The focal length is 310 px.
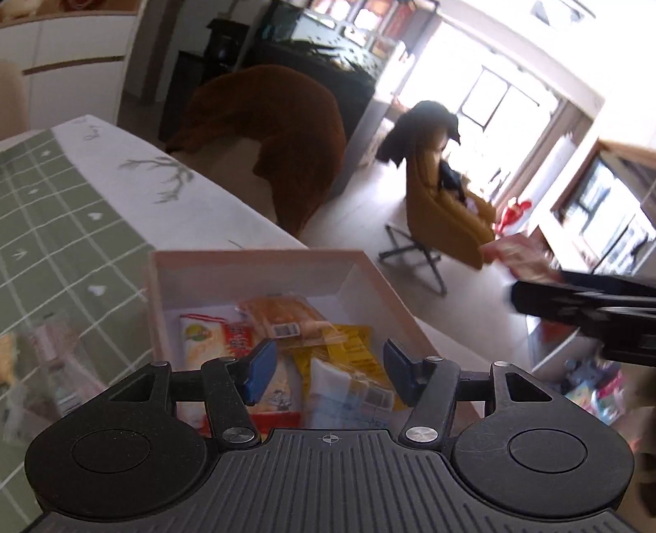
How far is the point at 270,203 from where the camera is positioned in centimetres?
85.8

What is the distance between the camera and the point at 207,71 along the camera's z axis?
5.355ft

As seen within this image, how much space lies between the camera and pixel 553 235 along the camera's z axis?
110.22 inches

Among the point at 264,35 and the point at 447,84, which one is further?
the point at 447,84

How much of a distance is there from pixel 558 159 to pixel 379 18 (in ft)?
9.59

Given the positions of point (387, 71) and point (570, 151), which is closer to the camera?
point (387, 71)

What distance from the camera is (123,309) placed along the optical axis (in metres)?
0.21

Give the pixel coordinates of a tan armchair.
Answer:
[445, 215]

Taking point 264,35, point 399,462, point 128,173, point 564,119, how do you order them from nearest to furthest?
point 399,462, point 128,173, point 264,35, point 564,119

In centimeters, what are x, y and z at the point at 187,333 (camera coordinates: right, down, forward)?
(-10.6, 5.0, 21.4)

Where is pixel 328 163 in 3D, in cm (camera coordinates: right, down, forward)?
(0.2, -28.1, 81.8)

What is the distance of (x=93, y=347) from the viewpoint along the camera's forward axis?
0.18 meters

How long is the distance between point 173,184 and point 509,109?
180.41 inches

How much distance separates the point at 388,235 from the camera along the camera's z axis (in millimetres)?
2316

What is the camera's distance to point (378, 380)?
0.23m

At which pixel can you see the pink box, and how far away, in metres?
(254, 257), 0.244 metres

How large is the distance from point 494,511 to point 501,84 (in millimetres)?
4764

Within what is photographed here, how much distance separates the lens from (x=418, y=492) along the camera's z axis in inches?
1.70

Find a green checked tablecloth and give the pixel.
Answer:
(58,228)

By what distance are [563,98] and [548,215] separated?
1733 mm
